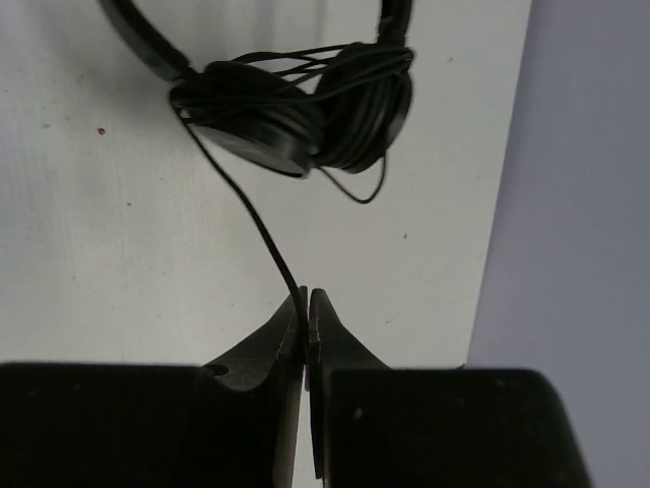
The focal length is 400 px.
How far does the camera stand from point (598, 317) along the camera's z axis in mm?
538

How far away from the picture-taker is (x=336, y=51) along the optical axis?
33.9cm

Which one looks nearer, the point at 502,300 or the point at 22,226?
the point at 22,226

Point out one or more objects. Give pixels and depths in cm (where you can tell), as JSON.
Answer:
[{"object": "thin black cord", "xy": [249, 208]}, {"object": "wall", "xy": [579, 203], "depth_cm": 53.2}]

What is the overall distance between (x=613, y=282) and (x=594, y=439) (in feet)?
0.79

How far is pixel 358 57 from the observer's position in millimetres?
199

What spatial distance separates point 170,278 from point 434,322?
1.332 ft

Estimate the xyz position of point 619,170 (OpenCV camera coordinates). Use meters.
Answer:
(0.367, -0.100, 0.491)

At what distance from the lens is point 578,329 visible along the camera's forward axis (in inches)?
22.12

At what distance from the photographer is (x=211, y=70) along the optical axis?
18.0 centimetres

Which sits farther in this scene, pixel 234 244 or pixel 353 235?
pixel 353 235

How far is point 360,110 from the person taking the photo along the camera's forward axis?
0.20 m

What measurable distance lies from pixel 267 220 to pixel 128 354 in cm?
15.0

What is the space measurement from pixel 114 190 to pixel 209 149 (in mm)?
72

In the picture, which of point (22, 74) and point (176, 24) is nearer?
point (22, 74)

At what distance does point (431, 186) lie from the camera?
19.07 inches

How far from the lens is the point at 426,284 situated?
0.54 meters

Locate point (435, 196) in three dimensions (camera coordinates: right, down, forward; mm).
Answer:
(137, -66, 495)
